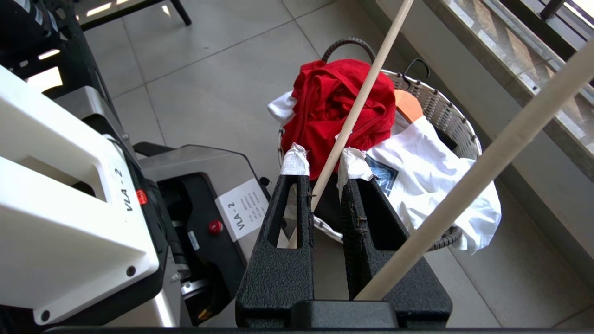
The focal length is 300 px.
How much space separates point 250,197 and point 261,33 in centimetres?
74.3

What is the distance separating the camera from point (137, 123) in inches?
40.68

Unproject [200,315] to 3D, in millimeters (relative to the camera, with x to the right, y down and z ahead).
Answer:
(-208, 314, 644)

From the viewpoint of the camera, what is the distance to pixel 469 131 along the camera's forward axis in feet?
1.772

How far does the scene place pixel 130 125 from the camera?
103.7 centimetres

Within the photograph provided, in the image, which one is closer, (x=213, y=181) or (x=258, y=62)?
(x=213, y=181)

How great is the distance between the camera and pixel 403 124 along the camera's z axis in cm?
57.8

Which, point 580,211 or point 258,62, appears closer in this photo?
point 580,211

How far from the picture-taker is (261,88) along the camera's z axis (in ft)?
3.371

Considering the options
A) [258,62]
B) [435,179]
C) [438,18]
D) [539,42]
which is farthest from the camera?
[258,62]

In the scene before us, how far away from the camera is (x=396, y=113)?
0.580m

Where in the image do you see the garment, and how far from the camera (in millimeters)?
(333, 101), 521 millimeters

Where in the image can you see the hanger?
(408,106)

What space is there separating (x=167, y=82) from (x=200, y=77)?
0.125m

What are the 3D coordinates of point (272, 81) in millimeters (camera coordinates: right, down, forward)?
(-86, -295, 1031)

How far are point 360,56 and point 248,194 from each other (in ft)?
2.200

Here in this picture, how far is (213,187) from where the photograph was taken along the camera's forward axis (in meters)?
0.646

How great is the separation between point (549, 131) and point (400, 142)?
339 mm

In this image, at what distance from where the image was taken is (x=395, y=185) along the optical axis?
516mm
